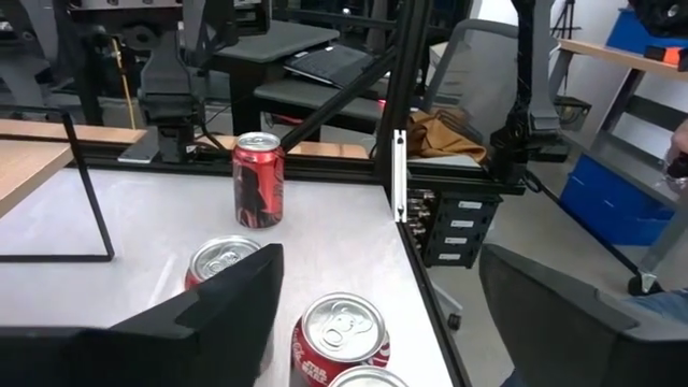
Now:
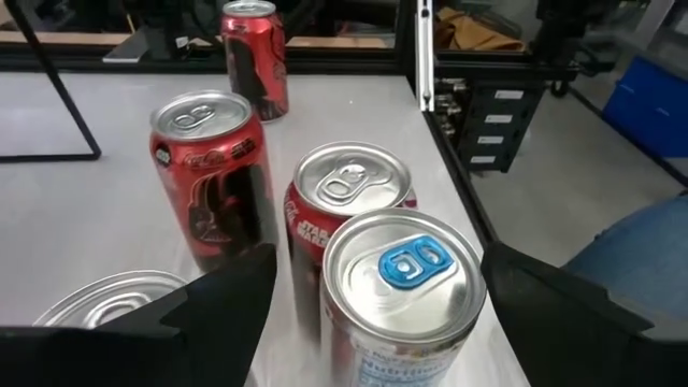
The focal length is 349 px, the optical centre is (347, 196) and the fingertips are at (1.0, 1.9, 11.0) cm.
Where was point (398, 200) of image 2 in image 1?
[376, 348]
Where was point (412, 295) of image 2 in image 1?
out of view
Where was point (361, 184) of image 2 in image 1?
[350, 332]
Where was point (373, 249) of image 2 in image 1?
out of view
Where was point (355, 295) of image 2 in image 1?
out of view
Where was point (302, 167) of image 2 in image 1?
[308, 312]
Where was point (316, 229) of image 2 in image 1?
[317, 368]
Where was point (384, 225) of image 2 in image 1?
[365, 377]
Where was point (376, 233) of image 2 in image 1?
[359, 382]
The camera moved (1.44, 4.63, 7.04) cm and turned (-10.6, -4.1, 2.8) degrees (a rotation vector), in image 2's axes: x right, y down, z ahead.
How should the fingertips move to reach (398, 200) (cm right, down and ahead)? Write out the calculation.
Same point in image 1: (376, 348)
Lens distortion: small
With the camera's turn undone = (376, 348) rotated by (10.6, 4.1, -2.8) degrees = (404, 275)
Shift in y = 275 - 200 = 75 px
Pixels from centre = 275 - 196 = 79 px
Depth = (focal length * move down - pixels from centre * move ahead) / shift = (349 * 4.63 - 79 * 7.04) / 75 = (1615.87 - 556.16) / 75 = 1059.71 / 75 = 14.1 cm
Right of the camera = (x - centre x) * depth / focal length = (398 - 347) * 14.1 / 349 = 2.1 cm
Down from the camera = (y - centre y) * depth / focal length = (200 - 196) * 14.1 / 349 = 0.2 cm
Offset = (right, down, depth) - fingertips = (2.1, 0.2, 14.1) - (1.0, 1.9, 11.0) = (1.1, -1.7, 3.1) cm
Between the fingers? no
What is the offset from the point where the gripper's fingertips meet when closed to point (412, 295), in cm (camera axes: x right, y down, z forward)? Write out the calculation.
Same point in image 1: out of view, so can't triangulate
Depth ≈ 9.8 cm
Right of the camera = (x - centre x) * depth / focal length = (412 - 347) * 9.8 / 349 = 1.8 cm
Down from the camera = (y - centre y) * depth / focal length = (295 - 196) * 9.8 / 349 = 2.8 cm
Offset = (right, down, depth) - fingertips = (1.8, 2.8, 9.8) - (1.0, 1.9, 11.0) = (0.8, 0.9, -1.2) cm
Between the fingers? yes
